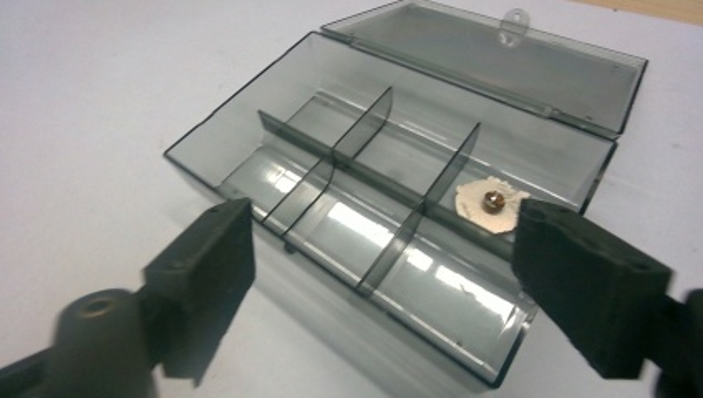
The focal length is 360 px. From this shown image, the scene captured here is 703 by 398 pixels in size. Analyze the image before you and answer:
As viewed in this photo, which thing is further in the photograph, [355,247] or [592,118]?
[592,118]

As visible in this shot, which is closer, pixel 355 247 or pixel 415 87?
pixel 355 247

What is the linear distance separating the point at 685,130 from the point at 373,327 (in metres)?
0.221

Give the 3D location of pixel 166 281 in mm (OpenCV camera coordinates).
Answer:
(-32, 14, 63)

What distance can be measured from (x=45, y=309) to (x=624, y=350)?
0.256m

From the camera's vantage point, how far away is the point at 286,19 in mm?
332

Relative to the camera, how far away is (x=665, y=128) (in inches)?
8.59

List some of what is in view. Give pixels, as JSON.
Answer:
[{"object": "clear grey plastic box", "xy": [247, 141]}]

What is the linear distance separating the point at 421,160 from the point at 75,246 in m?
0.218

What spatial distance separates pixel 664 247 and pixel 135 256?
0.930 feet

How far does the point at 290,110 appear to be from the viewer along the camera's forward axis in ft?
0.828

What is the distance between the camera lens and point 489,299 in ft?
0.563

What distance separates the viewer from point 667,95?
23.3 centimetres

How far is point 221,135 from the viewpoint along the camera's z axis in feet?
0.697

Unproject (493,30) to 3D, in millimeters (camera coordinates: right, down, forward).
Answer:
(114, -134, 287)

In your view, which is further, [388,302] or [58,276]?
[58,276]

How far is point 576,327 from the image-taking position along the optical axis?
7.5 centimetres

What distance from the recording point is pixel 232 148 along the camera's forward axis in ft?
0.739
